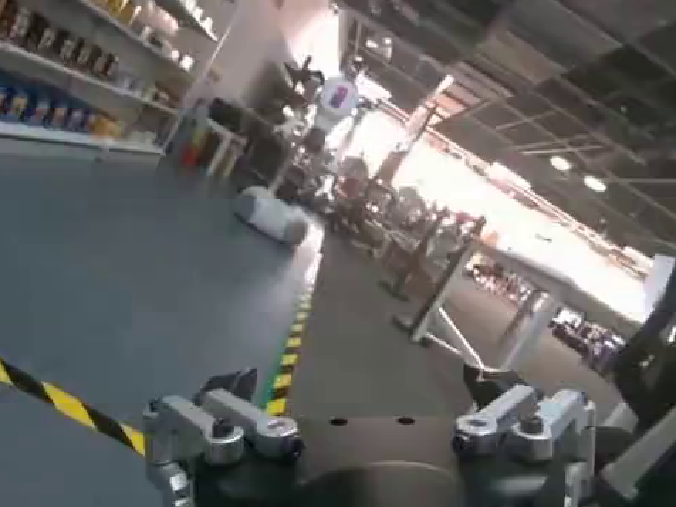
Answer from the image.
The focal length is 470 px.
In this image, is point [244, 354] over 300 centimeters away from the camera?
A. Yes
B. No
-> B.
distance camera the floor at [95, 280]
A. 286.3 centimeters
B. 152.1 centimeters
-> B.
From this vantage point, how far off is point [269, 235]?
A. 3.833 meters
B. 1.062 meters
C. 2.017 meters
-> A.
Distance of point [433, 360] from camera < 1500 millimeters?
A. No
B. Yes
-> A.
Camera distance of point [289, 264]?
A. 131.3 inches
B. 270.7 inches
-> A.
